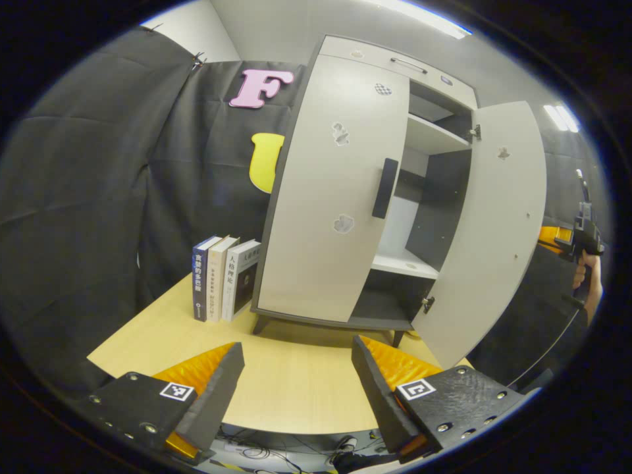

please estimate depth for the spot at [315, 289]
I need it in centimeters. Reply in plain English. Somewhere near 46.3 cm.
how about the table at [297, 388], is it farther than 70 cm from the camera no
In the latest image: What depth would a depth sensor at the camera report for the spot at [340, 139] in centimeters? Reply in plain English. Maybe 37.5 cm.
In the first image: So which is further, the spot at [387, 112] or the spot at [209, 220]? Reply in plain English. The more distant is the spot at [209, 220].
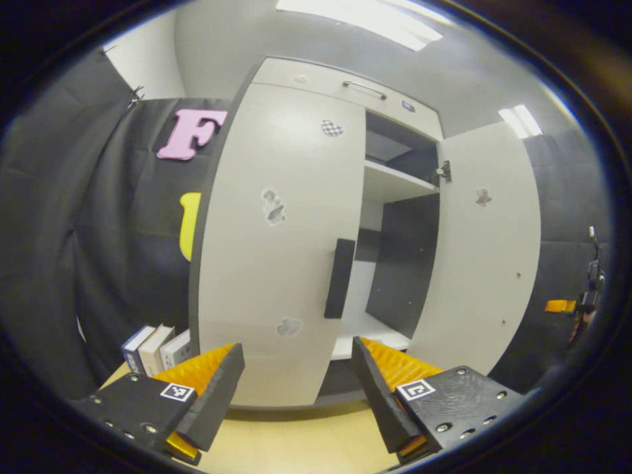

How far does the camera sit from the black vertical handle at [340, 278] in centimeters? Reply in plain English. Roughly 29.4 cm.
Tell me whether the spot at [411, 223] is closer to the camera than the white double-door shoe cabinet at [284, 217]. no
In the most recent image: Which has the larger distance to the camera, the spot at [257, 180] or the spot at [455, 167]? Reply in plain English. The spot at [455, 167] is farther.
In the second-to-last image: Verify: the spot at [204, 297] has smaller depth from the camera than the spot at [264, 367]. no
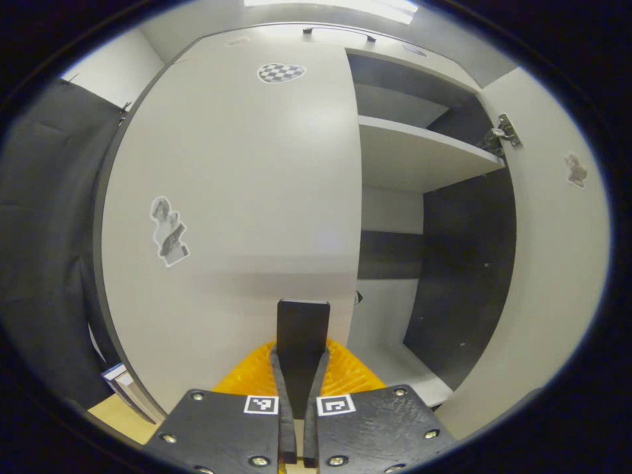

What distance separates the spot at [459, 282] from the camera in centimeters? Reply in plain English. The depth is 31.9 cm.
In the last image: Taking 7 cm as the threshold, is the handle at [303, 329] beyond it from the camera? yes
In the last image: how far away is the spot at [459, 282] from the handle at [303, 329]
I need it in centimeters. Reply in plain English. ~34.4 cm
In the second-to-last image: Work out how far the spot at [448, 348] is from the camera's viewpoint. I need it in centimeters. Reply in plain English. Somewhere near 32.5 cm.
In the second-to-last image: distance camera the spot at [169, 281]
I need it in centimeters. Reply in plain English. Approximately 63.7 cm.
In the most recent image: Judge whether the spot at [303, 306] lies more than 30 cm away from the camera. no
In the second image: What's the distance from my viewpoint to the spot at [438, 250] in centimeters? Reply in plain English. It's about 44.5 cm away.
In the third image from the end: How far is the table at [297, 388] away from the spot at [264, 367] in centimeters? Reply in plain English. I'd say 10.5 cm.
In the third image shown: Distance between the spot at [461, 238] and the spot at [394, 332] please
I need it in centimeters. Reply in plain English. Just about 31.7 cm.
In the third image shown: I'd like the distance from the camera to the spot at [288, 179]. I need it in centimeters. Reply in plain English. It's 14.9 cm away.
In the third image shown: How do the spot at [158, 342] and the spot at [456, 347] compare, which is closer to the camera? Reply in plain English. The spot at [158, 342], it seems.
